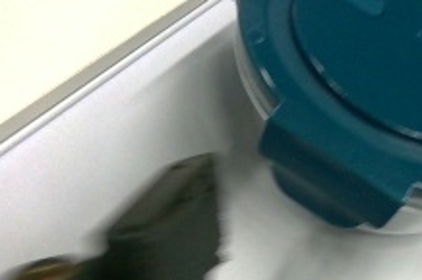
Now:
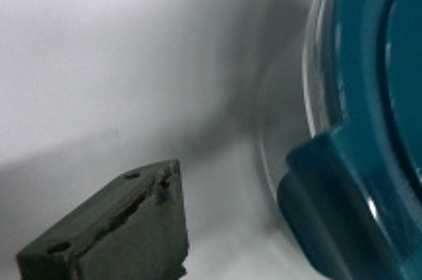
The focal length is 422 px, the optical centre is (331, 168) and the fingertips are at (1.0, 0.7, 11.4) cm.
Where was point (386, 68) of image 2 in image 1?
[304, 48]
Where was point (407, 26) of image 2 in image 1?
[312, 10]
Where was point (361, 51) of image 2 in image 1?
[274, 45]
